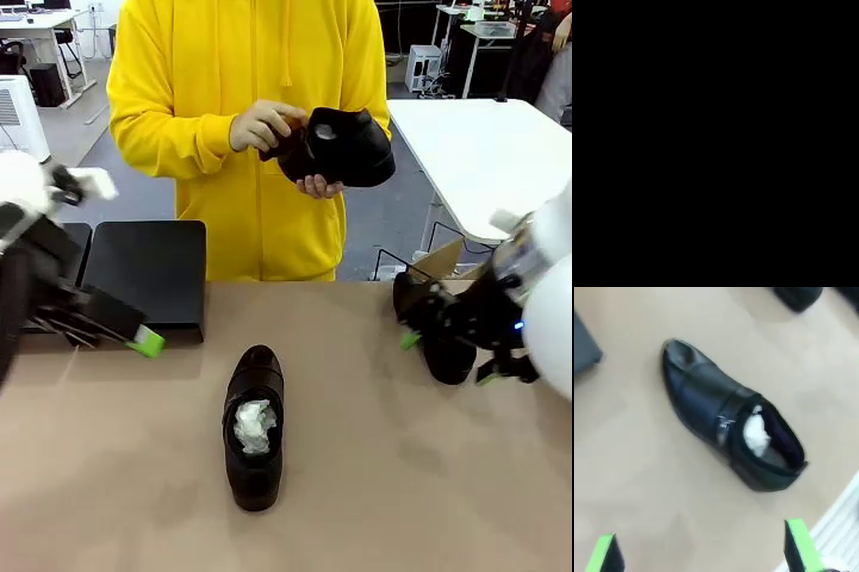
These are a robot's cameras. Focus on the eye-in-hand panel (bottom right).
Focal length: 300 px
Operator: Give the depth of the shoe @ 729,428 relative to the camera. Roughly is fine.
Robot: Its depth is about 15 in.
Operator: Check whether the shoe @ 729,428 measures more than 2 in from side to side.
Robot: yes
